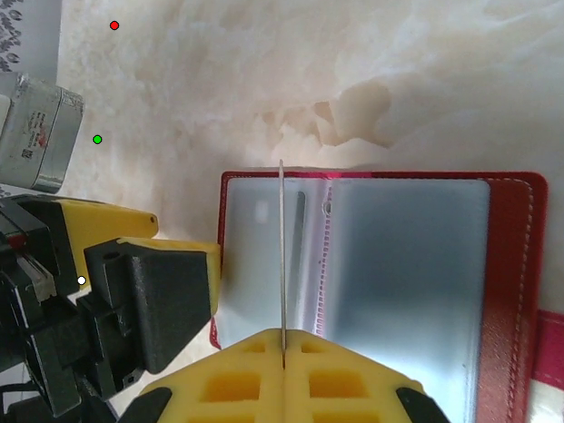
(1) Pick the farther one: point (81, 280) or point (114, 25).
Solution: point (114, 25)
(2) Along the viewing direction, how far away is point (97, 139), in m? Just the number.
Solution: 0.380
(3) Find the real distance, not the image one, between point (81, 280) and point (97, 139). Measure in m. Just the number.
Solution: 0.213
